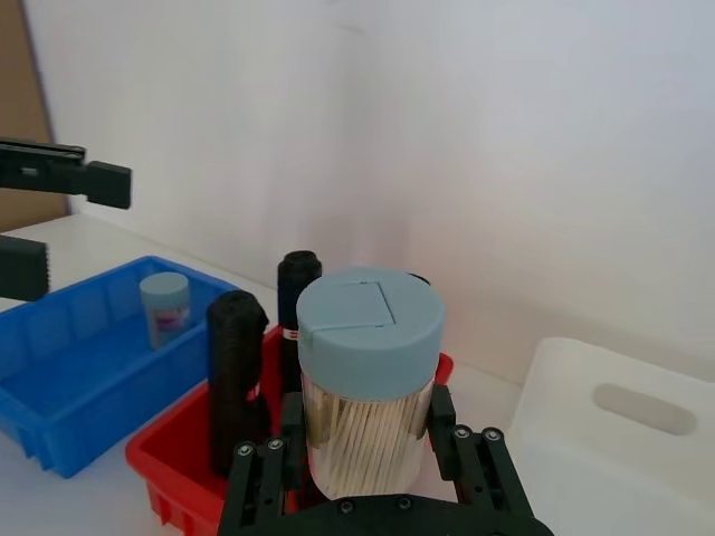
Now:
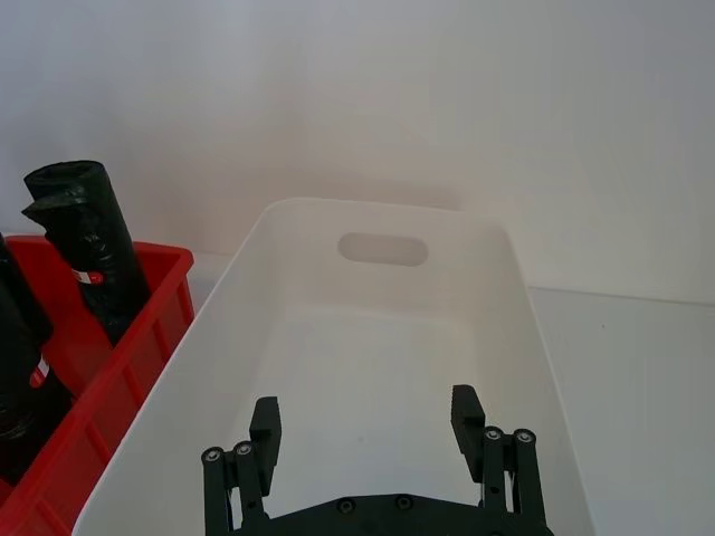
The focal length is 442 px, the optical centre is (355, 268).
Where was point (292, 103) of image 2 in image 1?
[574, 251]
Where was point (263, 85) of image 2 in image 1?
[550, 231]
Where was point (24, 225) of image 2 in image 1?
hidden
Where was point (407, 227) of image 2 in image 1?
[680, 397]
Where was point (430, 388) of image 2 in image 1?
out of view
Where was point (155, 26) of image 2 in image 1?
[471, 170]
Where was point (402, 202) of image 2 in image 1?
[662, 364]
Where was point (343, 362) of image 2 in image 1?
[584, 515]
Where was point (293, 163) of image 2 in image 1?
[554, 301]
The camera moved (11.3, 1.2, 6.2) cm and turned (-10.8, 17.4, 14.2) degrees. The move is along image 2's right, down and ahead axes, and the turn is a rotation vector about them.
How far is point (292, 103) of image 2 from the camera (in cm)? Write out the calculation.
Match in image 1: (574, 251)
Lens distortion: small
Corrected for the turn = (574, 251) rotated by (10.8, -17.4, -14.2) degrees = (410, 137)
Shift in x = 410 − 292 = 118 px
Pixels from centre = 410 − 355 = 55 px
Depth = (focal length × move right − pixels from centre × move ahead) / shift = (442 × 11.3 − 55 × 6.2) / 118 = (4994.6 − 341) / 118 = 4653.6 / 118 = 39.4 cm
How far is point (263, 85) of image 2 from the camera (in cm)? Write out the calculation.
Match in image 1: (550, 231)
Lens distortion: small
Corrected for the turn = (550, 231) rotated by (10.8, -17.4, -14.2) degrees = (386, 122)
Shift in x = 386 − 263 = 123 px
Pixels from centre = 386 − 355 = 31 px
Depth = (focal length × move right − pixels from centre × move ahead) / shift = (442 × 11.3 − 31 × 6.2) / 123 = (4994.6 − 192.2) / 123 = 4802.4 / 123 = 39.0 cm
